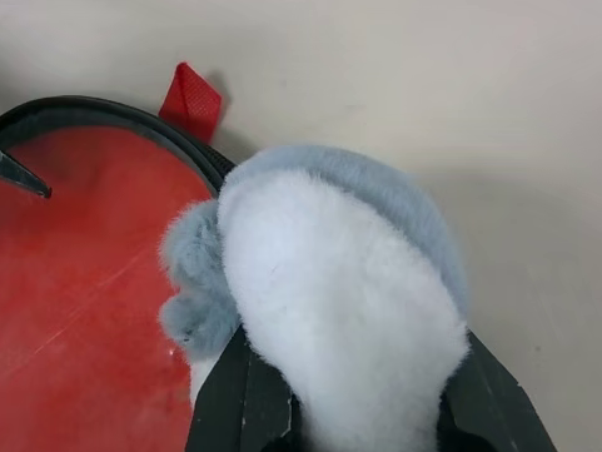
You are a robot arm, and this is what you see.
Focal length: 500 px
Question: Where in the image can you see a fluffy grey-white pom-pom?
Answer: column 324, row 297

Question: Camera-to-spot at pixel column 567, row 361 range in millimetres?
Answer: 133 millimetres.

